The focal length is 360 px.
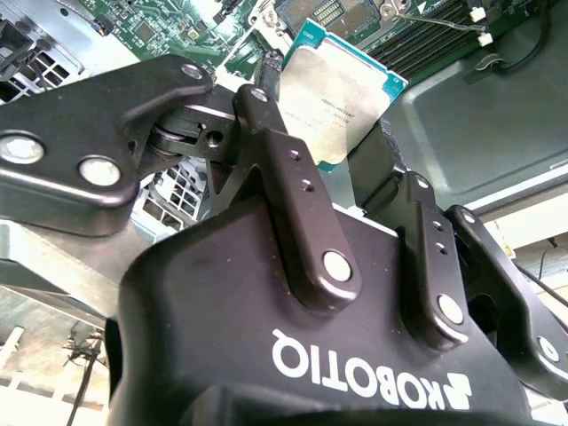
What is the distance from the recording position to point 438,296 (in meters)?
0.07

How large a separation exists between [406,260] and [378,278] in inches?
0.47

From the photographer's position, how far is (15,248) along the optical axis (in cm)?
6.1

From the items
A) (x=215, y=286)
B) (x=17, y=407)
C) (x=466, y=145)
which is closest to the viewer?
(x=215, y=286)

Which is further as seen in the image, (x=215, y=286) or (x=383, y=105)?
(x=383, y=105)

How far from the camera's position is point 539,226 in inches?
17.46

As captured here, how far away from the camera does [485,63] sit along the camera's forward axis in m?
0.26

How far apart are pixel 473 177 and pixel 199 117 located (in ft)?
0.59

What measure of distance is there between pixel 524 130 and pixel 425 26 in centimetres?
10.9

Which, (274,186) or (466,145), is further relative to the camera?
(466,145)

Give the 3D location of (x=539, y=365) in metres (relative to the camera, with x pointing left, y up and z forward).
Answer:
(-0.056, -0.034, 0.077)

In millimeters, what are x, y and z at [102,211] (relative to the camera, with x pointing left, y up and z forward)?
(29, 0, 57)

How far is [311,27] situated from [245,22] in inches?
6.61

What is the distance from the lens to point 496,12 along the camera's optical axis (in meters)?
0.25

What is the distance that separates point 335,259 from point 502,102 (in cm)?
23.2

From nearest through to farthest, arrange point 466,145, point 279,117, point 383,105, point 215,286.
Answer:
1. point 215,286
2. point 279,117
3. point 383,105
4. point 466,145

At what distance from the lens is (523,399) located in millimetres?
71

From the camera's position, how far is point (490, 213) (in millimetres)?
190

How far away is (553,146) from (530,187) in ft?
0.12

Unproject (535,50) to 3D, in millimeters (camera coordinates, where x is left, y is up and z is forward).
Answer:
(-170, 109, 235)

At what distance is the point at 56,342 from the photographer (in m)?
3.11

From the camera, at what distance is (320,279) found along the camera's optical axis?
0.06m

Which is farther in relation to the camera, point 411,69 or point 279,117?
point 411,69
